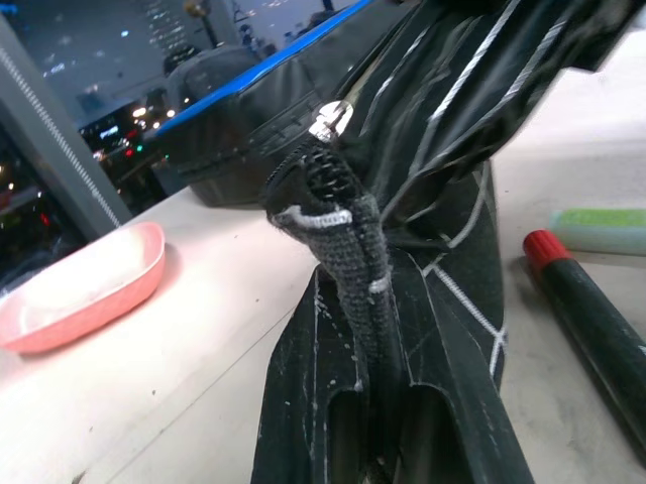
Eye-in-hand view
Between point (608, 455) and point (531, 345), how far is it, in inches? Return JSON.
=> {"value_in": 2}
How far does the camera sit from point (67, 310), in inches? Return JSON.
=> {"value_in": 14}
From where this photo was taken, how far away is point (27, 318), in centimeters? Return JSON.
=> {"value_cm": 33}
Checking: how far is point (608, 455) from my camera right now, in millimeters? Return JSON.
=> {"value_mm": 120}
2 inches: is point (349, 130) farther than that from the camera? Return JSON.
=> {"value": true}
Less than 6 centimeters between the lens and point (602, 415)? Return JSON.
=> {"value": false}
